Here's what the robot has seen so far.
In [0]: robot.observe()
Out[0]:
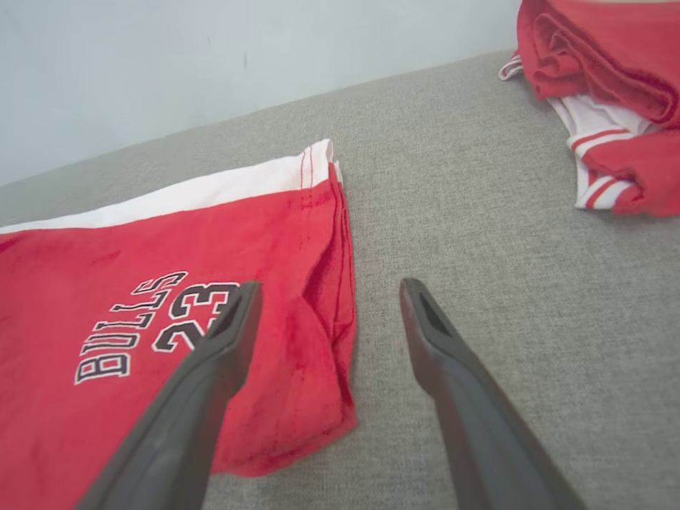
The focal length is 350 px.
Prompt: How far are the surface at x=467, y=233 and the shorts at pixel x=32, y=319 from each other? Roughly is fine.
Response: 228 mm.

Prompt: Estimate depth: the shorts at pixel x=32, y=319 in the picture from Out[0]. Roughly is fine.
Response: 180 mm.

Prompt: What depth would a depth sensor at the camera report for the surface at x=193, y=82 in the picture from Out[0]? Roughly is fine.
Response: 488 mm.

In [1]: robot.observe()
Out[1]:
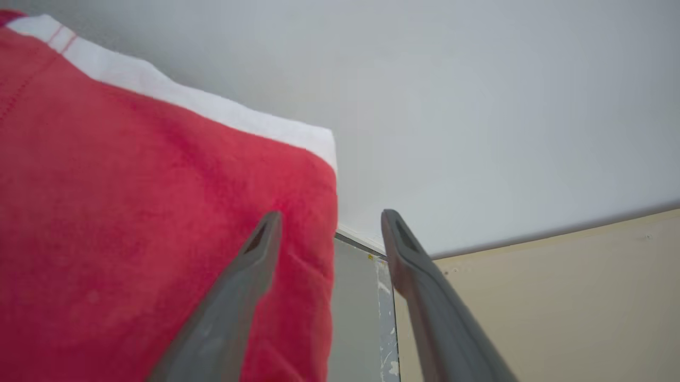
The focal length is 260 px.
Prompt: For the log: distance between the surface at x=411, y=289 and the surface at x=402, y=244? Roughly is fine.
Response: 17 mm.

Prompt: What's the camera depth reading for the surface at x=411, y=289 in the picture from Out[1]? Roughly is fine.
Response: 78 mm.

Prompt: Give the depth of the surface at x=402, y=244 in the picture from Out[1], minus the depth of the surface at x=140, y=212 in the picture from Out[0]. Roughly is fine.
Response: -122 mm.

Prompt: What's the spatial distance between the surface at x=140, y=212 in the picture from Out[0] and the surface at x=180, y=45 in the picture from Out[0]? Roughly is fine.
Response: 354 mm.

